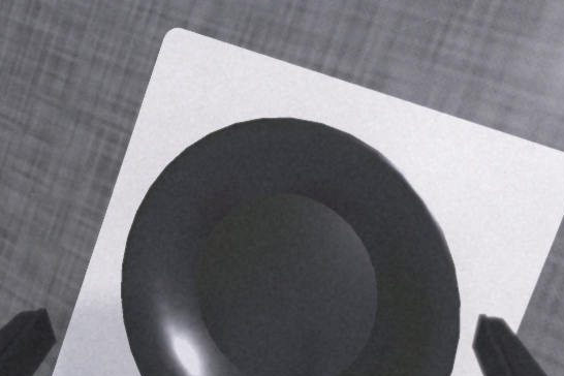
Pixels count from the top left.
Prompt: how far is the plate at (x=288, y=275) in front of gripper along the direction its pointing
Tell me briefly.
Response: Around 0.109 m to go.

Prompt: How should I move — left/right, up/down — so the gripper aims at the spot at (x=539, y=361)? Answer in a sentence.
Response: Go 0.107 m to the right and 0.093 m down.

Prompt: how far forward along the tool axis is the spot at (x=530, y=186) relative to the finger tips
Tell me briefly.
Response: 0.105 m more.

